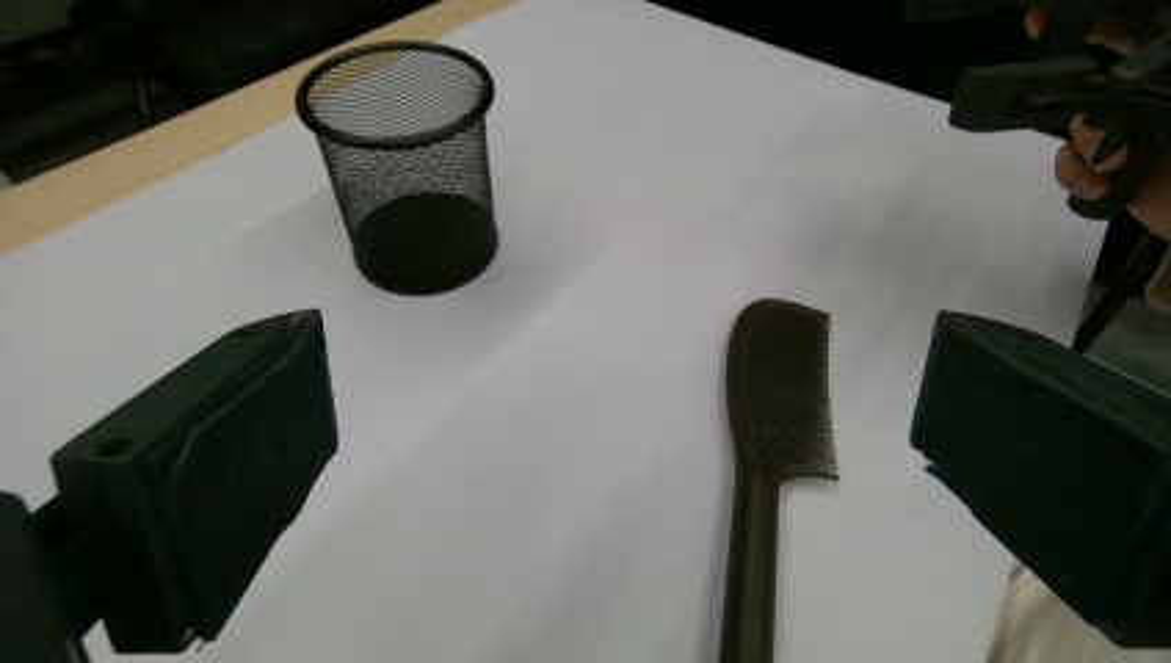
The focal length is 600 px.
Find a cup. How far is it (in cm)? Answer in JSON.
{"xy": [401, 167], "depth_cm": 26.3}
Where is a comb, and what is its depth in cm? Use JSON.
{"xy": [780, 415], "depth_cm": 28.1}
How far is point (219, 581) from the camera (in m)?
0.066
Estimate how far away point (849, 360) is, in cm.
31.2
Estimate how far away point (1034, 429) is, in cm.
7.3
